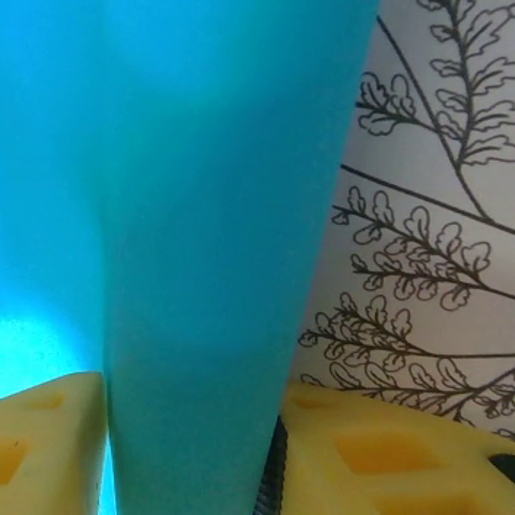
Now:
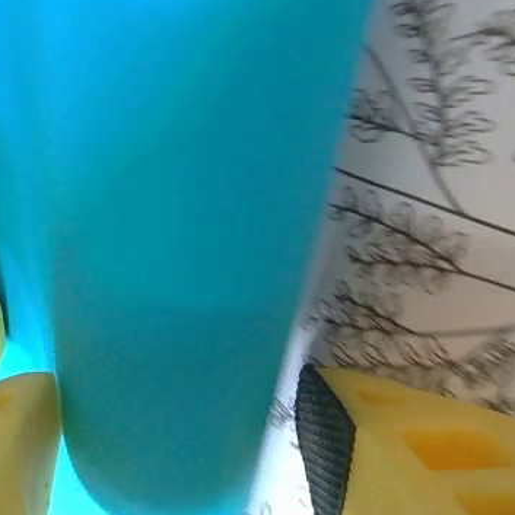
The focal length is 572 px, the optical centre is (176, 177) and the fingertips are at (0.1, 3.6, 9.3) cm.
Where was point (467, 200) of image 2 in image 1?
[494, 205]
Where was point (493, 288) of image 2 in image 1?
out of view
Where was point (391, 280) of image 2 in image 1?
[403, 294]
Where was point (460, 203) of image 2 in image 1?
[486, 208]
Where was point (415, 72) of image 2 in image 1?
[437, 52]
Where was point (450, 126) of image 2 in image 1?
[477, 117]
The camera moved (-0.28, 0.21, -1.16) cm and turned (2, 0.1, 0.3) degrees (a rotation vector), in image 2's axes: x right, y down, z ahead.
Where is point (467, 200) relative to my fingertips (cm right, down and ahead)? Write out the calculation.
In image 1: (494, 205)
Lens distortion: small
With the camera's turn undone = (494, 205) rotated by (-2, -0.1, -0.3) degrees = (494, 223)
Shift in x = 494 - 467 = 27 px
Pixels from centre = 494 - 176 = 318 px
Depth = (focal length * move right - pixels from centre * move ahead) / shift = (572 * (-0.28) - 318 * (-1.16)) / 27 = (-160.16 - (-368.88)) / 27 = 208.72 / 27 = 7.7 cm
Right of the camera = (x - centre x) * depth / focal length = (467 - 176) * 7.7 / 572 = 3.9 cm
Down from the camera = (y - centre y) * depth / focal length = (200 - 177) * 7.7 / 572 = 0.3 cm
Offset = (right, down, depth) - fingertips = (3.9, 0.3, 7.7) - (0.1, 3.6, 9.3) = (3.8, -3.3, -1.6) cm
Between the fingers? no
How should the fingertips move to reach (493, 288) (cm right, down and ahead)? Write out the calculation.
In image 1: out of view, so can't triangulate
Depth: about 7.8 cm
Right of the camera = (x - centre x) * depth / focal length = (493 - 176) * 7.8 / 572 = 4.3 cm
Down from the camera = (y - centre y) * depth / focal length = (288 - 177) * 7.8 / 572 = 1.5 cm
Offset = (right, down, depth) - fingertips = (4.3, 1.5, 7.8) - (0.1, 3.6, 9.3) = (4.2, -2.1, -1.5) cm
Between the fingers? no
